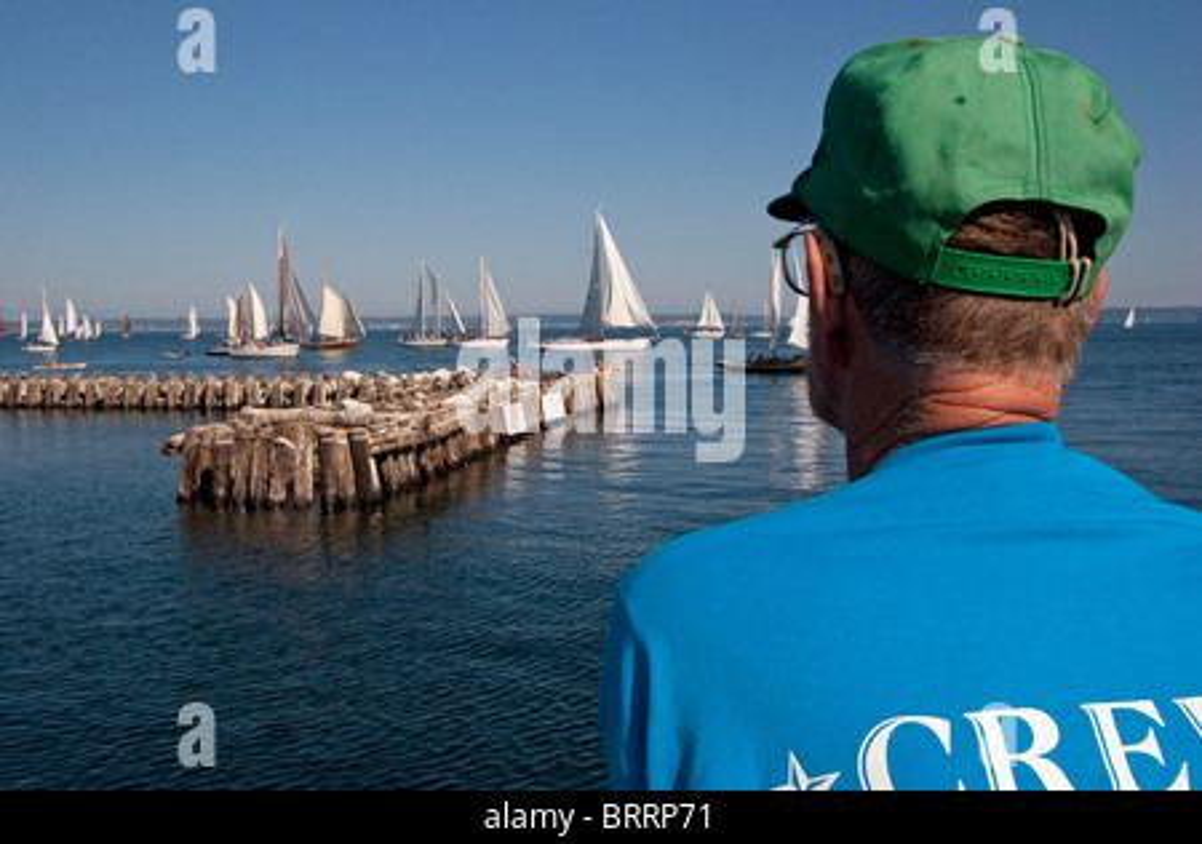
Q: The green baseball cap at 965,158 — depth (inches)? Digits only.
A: 35.4
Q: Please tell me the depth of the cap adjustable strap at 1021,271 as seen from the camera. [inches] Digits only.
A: 35.7
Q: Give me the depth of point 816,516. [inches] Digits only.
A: 34.6
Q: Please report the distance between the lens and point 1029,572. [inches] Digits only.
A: 34.3
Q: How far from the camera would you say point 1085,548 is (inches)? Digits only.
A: 34.3
